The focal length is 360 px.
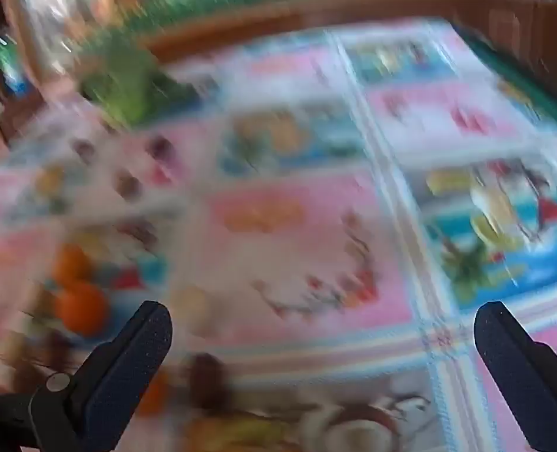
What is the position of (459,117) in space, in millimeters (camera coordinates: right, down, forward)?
(170, -102, 302)

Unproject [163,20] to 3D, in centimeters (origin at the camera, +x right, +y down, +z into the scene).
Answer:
(-44.3, -73.1, 112.1)

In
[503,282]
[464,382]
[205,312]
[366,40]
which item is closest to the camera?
[464,382]

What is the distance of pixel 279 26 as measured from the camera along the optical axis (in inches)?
42.70

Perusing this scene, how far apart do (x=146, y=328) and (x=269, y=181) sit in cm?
20.9

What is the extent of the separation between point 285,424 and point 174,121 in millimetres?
385

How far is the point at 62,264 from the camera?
0.225m

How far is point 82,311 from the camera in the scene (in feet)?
0.616

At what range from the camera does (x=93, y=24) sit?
1.094m

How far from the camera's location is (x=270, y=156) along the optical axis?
1.033 ft

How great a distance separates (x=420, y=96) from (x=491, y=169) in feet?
0.490

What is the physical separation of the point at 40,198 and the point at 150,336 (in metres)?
0.380

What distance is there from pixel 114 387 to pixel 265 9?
4.170 feet

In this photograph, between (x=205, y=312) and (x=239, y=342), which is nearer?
(x=239, y=342)

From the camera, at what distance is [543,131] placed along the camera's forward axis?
10.14 inches

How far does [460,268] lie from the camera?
0.183 m

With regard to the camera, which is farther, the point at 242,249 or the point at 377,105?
the point at 377,105

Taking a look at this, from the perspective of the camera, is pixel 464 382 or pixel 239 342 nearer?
pixel 464 382

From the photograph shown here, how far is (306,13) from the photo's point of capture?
3.468 ft

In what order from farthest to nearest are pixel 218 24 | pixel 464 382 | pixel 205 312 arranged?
pixel 218 24, pixel 205 312, pixel 464 382

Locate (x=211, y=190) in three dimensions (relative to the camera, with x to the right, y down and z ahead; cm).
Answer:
(-5.5, -2.8, 29.4)

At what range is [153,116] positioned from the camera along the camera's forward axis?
16.87 inches

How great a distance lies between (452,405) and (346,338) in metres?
0.062
